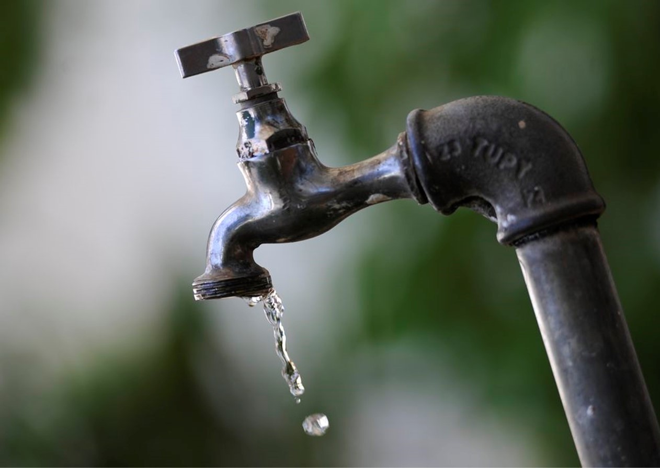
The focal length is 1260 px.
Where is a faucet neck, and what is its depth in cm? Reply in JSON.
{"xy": [267, 128], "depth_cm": 42.2}
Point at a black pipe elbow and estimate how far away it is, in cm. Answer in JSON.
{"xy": [501, 165], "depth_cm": 40.1}
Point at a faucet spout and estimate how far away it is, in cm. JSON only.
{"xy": [294, 209], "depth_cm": 42.3}
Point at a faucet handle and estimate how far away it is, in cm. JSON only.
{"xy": [241, 46], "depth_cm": 41.8}
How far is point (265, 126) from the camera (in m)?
0.423
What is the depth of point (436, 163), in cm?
40.1
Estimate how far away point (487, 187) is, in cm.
40.4
